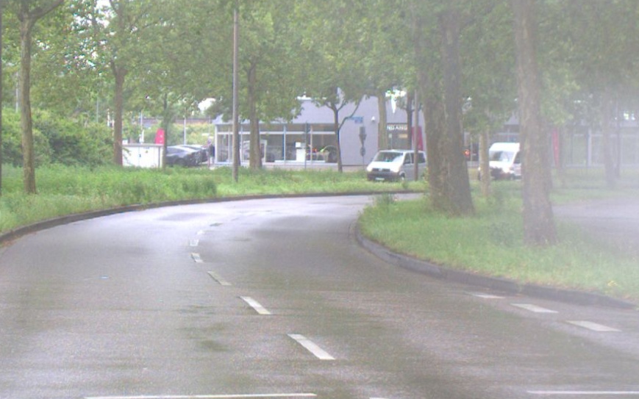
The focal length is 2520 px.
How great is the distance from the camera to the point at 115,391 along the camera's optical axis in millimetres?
15738

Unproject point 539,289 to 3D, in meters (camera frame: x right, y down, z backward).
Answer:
(2.67, 1.09, -30.77)

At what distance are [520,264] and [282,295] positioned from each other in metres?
6.12

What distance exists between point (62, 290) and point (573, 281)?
6.43 meters

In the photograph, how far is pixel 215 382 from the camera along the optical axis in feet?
54.5

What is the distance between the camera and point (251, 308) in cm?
2426

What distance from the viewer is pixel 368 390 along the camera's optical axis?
52.4 ft

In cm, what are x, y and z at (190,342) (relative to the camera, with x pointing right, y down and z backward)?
(-102, 113, -1995)

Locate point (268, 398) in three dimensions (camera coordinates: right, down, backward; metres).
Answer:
(-0.31, 1.22, -15.51)

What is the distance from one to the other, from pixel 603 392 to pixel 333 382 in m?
1.76

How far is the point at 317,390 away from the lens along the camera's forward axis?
52.5 feet

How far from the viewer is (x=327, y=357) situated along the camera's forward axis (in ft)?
61.4

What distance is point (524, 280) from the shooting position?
3151 cm

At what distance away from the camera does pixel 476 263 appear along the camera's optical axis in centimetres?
3382

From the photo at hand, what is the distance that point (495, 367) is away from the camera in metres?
18.2
